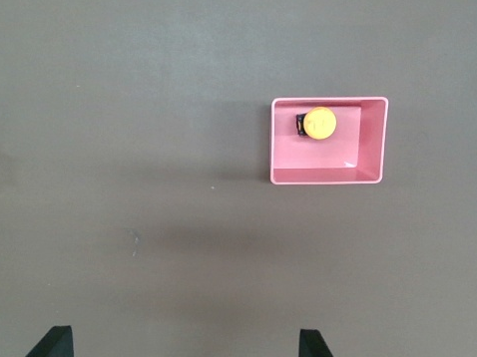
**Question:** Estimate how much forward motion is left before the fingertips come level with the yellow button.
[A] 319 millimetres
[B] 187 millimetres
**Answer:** [A] 319 millimetres

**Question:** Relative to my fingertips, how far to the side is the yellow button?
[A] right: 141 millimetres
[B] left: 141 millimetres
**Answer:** [A] right: 141 millimetres

